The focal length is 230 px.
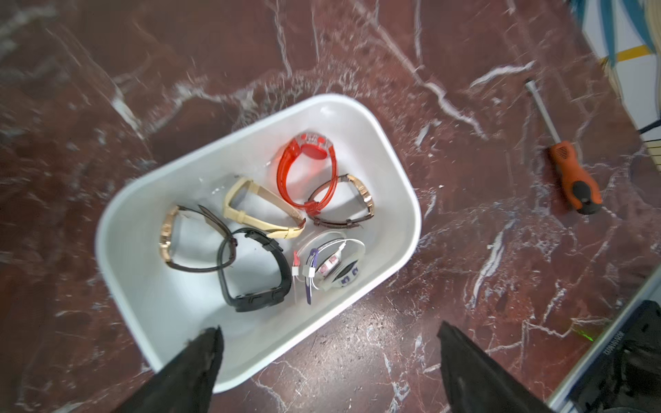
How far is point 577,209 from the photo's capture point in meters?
0.325

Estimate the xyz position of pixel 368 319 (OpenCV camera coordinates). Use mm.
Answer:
(44, 122, 264)

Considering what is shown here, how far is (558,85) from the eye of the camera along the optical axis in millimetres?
360

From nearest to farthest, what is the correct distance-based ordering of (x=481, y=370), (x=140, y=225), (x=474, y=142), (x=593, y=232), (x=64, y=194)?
(x=481, y=370)
(x=140, y=225)
(x=64, y=194)
(x=474, y=142)
(x=593, y=232)

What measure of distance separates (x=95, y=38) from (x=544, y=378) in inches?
25.39

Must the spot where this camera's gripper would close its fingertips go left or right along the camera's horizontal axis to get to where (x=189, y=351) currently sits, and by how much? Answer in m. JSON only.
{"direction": "left", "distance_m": 0.047}

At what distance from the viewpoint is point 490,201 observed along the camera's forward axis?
1.030ft

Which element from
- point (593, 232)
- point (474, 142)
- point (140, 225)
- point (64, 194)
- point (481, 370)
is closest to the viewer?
point (481, 370)

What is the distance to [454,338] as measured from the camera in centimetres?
8.5

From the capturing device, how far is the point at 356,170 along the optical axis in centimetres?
27.1

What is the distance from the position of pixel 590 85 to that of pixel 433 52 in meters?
0.288

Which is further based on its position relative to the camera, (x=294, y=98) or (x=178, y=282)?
(x=294, y=98)

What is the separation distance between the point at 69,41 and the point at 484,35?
50.4 centimetres

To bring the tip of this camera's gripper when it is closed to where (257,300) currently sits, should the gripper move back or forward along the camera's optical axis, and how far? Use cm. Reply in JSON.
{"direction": "forward", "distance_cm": 10.1}

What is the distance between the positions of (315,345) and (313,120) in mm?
221

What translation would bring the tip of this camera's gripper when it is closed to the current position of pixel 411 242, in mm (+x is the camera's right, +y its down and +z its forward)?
(75, -18, 117)

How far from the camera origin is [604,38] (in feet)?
1.312

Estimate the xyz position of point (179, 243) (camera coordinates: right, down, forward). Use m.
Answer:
(-0.147, 0.035, 0.226)

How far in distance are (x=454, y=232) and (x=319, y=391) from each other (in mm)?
236

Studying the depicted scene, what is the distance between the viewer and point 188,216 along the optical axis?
21.7cm

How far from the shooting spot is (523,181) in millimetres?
328

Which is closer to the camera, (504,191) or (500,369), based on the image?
(500,369)

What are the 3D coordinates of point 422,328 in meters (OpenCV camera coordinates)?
(0.111, 0.138, 0.277)

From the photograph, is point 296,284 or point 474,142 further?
point 474,142

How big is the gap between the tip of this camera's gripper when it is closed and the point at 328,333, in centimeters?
17.8

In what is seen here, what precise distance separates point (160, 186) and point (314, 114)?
14.4 cm

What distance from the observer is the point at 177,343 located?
0.187 m
